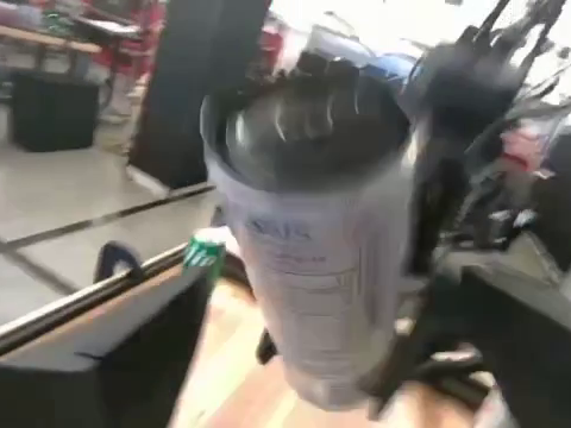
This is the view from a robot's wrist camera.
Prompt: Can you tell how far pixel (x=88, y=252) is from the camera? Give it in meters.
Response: Approximately 2.169 meters.

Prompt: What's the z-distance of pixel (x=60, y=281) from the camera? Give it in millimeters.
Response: 1891 millimeters from the camera.

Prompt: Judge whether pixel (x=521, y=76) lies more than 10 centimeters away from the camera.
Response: yes

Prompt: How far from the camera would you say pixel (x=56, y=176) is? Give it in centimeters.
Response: The camera is 287.6 centimeters from pixel (x=56, y=176).

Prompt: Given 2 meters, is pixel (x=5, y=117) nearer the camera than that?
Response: no

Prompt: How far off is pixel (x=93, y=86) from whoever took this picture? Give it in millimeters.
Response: Around 3302 millimeters.

